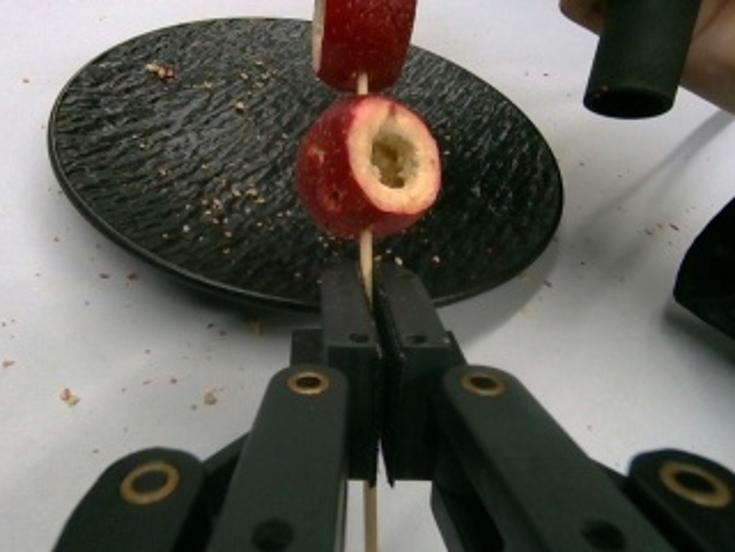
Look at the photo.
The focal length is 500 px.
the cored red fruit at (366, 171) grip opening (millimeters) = 27
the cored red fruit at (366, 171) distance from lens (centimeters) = 8.8
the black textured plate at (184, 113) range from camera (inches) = 8.7
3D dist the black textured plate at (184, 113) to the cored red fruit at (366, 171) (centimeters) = 15.9
